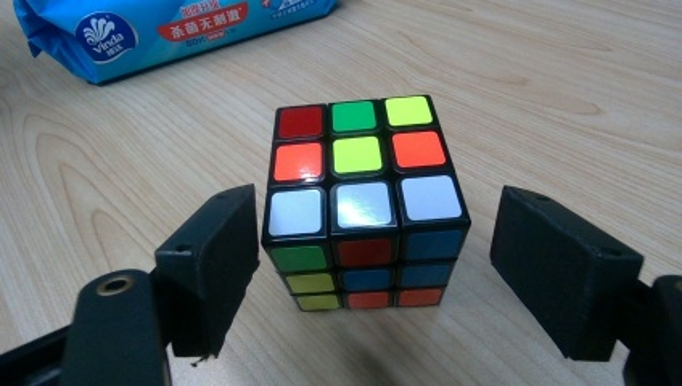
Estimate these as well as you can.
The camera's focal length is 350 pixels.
Assuming the wipe and the scrambled multicoloured puzzle cube at column 367, row 222 were identical in real size, which would cover fewer pixels, the wipe or the scrambled multicoloured puzzle cube at column 367, row 222? Answer: the wipe
For someone standing across from the camera and looking straight back at it, is the wipe to the left or right of the scrambled multicoloured puzzle cube at column 367, row 222? Answer: right
Which is safer from a crop that removes the bottom part of the photo, the scrambled multicoloured puzzle cube at column 367, row 222 or the wipe? Answer: the wipe
In a left-right flipped copy of this picture, which side would the scrambled multicoloured puzzle cube at column 367, row 222 be on relative to the wipe, left or right? Answer: left
